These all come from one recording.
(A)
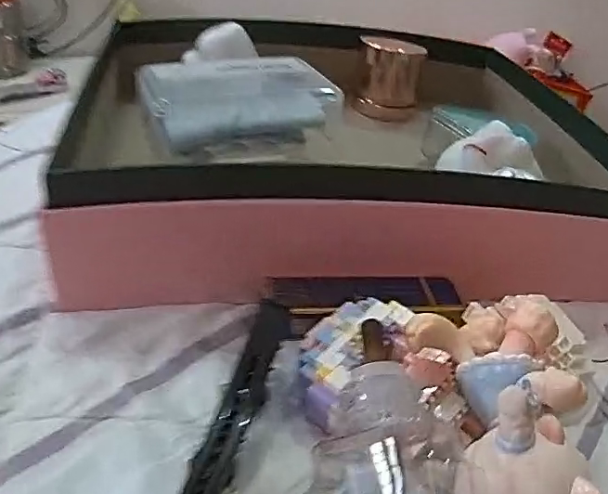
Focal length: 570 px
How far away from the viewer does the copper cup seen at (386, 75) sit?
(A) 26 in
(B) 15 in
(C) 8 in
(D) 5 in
B
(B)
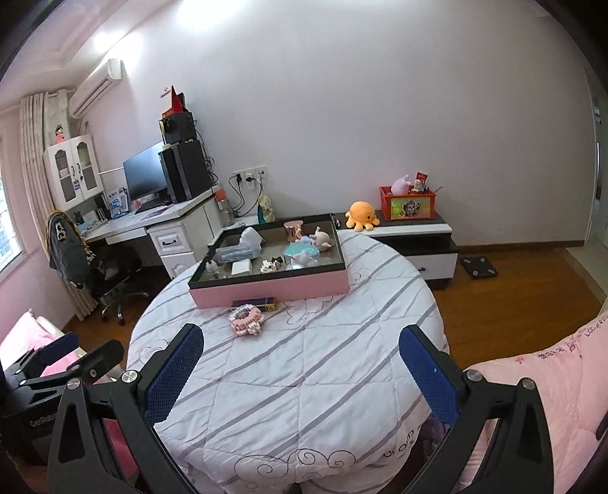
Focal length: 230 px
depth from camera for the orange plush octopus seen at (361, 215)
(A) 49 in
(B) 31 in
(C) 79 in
A
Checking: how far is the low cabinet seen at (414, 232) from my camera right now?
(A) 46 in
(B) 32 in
A
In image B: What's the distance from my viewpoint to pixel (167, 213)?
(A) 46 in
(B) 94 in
A
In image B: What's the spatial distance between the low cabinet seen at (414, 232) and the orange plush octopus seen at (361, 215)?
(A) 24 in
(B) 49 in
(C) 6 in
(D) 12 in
D
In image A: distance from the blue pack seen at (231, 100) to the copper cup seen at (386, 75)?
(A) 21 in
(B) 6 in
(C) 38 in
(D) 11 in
B
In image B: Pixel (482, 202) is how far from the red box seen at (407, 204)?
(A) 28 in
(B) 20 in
A
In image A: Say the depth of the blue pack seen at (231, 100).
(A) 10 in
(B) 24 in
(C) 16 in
A
